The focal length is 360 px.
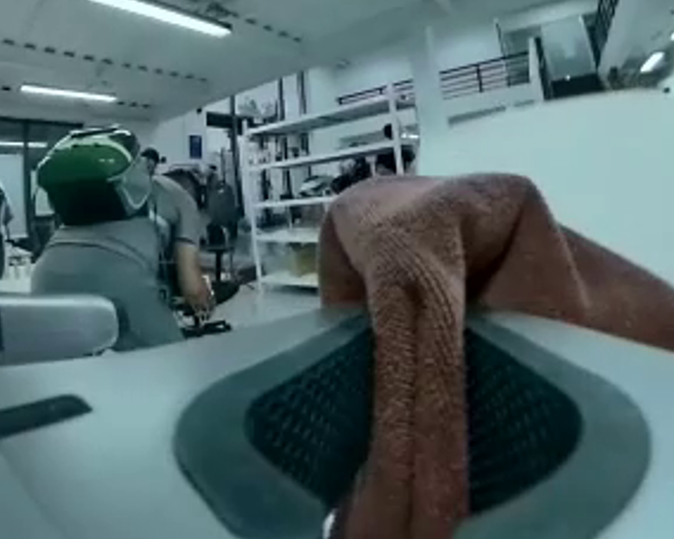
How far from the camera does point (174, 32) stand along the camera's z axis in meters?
3.04

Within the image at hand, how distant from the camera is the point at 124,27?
2.82 meters

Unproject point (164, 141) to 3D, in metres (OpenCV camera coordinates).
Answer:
(-2.710, -1.767, 5.228)

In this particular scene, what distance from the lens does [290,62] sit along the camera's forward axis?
378.9 centimetres

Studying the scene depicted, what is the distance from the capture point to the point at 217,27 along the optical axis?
2.42m

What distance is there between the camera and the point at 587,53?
389.4 centimetres

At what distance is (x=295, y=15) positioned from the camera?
2.94m

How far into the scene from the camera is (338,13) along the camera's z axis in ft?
9.63

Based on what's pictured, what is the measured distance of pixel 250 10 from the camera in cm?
281.3

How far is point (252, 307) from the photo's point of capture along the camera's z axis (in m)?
3.76
